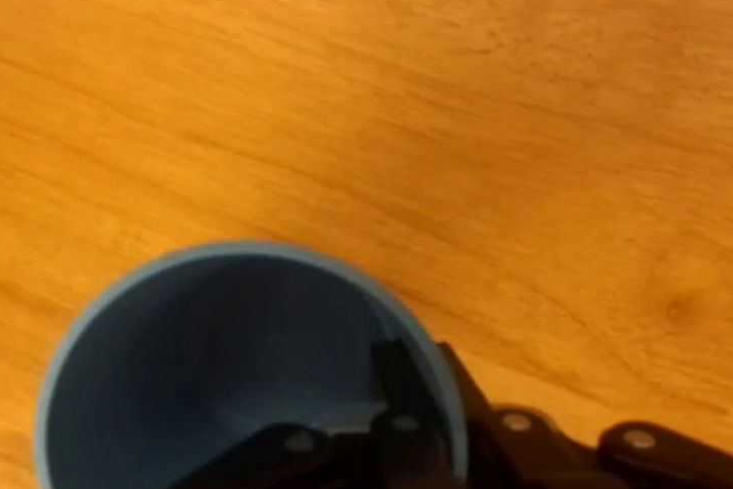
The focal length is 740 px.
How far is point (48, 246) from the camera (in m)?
0.240
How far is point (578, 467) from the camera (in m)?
0.114
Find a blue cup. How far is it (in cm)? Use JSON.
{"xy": [214, 350], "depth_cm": 21.2}
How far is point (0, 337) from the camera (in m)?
0.250
